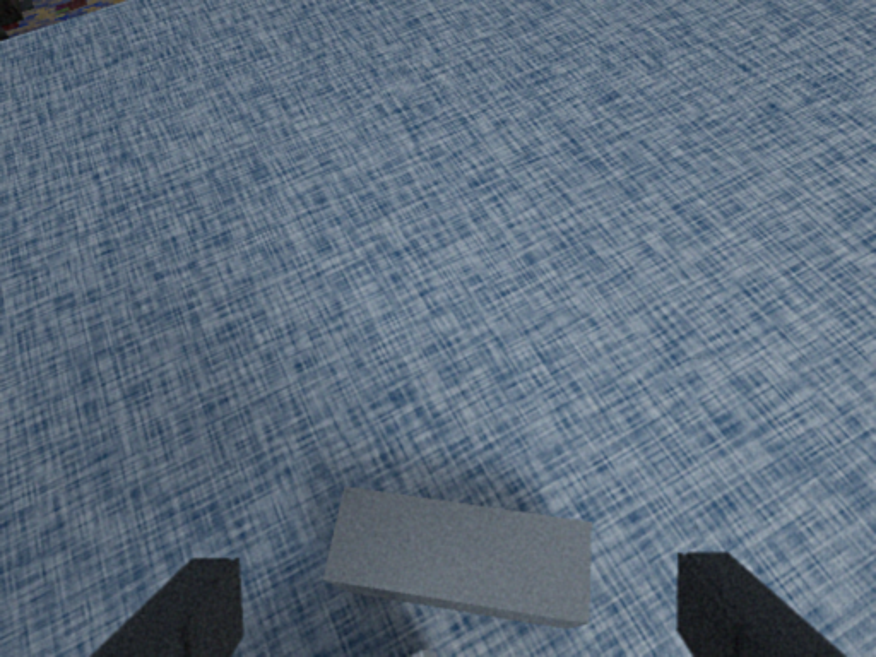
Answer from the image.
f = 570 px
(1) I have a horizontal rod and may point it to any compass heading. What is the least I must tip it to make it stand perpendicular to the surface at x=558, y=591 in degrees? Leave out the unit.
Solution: 90
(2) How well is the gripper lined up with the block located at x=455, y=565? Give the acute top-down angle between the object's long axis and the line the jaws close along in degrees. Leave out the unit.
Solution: 9
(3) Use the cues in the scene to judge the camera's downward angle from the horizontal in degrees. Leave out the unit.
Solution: 60
